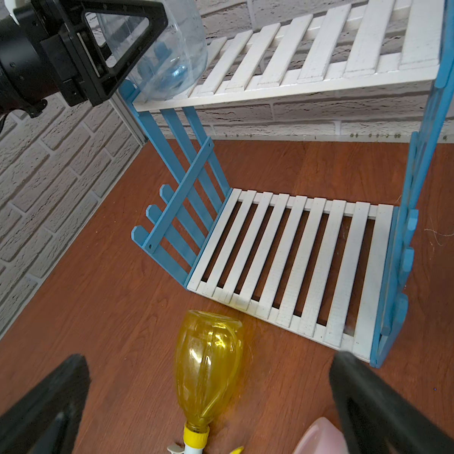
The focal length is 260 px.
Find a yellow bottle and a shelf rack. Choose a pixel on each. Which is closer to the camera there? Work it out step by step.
Yellow bottle: at (210, 333), depth ≈ 31.5 cm
Shelf rack: at (442, 22), depth ≈ 16.3 cm
Comparison: 16.3 < 31.5
Answer: shelf rack
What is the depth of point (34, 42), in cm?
19.2
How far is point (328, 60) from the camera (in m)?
0.190
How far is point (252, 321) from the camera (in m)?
0.391
